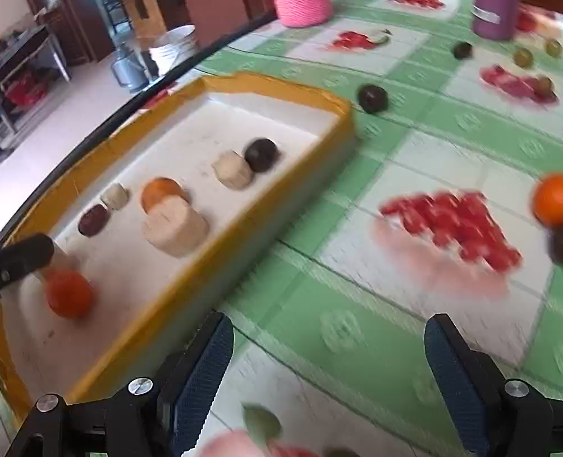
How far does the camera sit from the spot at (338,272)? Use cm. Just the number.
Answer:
19.6
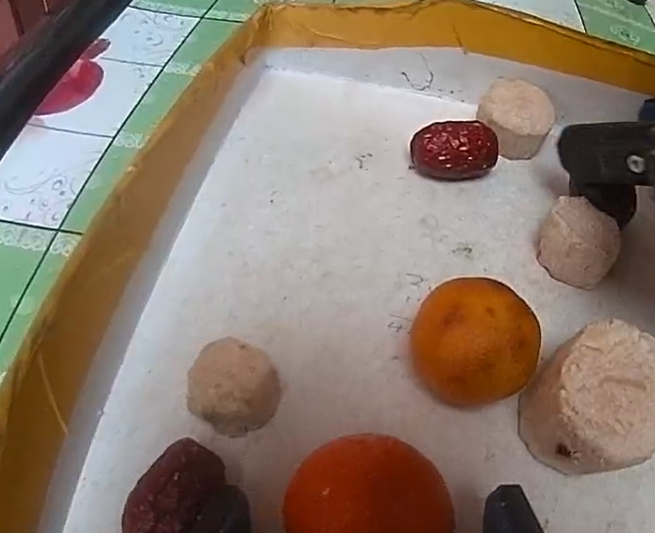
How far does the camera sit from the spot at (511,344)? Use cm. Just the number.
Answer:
12.6
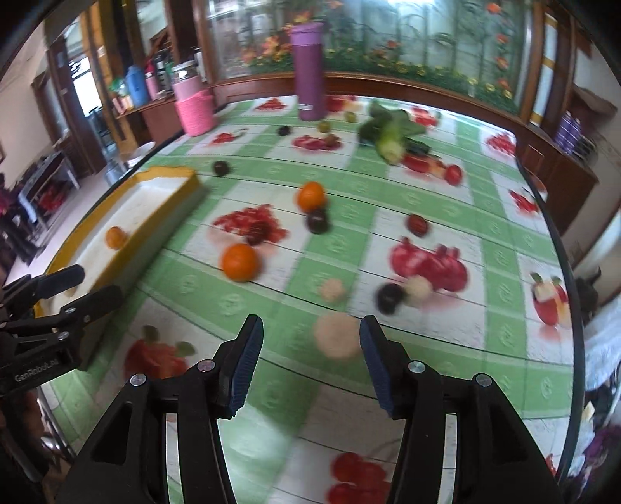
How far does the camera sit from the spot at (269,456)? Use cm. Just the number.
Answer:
12.5
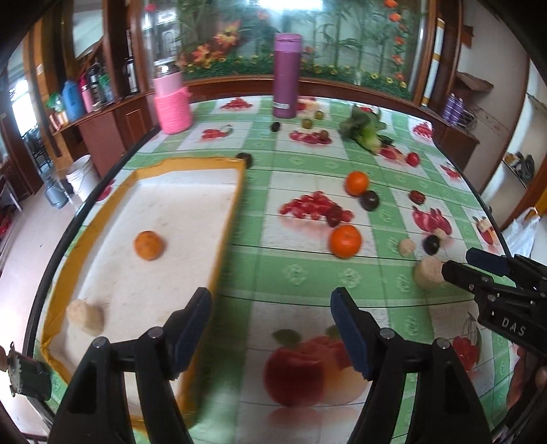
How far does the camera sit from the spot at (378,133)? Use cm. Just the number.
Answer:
44.0
